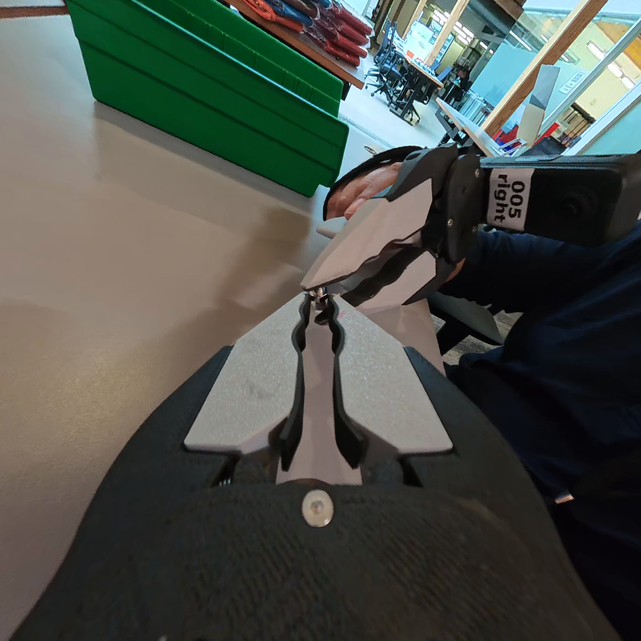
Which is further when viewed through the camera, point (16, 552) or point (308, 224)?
point (308, 224)

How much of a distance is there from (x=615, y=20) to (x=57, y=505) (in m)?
6.479

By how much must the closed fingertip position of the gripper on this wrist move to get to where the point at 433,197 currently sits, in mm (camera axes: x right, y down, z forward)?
(74, -66, 23)

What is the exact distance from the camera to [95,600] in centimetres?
4.0

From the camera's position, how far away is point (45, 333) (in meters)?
0.157

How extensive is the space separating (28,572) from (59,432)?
0.054m

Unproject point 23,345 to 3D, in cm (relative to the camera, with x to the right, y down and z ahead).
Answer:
(-16.5, 1.4, 14.9)

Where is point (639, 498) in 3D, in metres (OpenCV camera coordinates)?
(0.266, 0.149, 0.224)

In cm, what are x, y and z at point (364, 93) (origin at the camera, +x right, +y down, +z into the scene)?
(77.6, -397.8, 471.6)

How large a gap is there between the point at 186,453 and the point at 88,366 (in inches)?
5.51

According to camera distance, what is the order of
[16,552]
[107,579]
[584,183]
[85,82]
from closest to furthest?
1. [107,579]
2. [16,552]
3. [584,183]
4. [85,82]

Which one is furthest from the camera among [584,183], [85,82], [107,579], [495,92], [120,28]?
[495,92]

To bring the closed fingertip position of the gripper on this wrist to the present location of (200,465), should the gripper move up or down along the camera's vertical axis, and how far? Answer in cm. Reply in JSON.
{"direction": "down", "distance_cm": 4.7}

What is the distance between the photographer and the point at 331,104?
453mm

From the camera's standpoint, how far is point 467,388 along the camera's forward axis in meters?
0.370

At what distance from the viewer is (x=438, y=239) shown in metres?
0.188

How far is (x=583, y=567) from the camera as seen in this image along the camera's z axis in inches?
9.18

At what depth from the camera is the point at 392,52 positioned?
4826mm

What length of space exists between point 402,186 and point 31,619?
0.182 m

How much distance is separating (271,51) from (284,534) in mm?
569

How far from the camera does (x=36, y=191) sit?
20.6 cm

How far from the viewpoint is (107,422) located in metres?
0.146

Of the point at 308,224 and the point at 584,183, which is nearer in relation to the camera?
the point at 584,183

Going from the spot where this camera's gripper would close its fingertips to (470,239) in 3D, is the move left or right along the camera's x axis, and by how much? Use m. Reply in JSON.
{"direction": "right", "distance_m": 0.116}

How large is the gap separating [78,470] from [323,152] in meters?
0.361

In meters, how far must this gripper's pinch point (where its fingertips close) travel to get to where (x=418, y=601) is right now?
0.127

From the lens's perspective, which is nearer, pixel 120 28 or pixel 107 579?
pixel 107 579
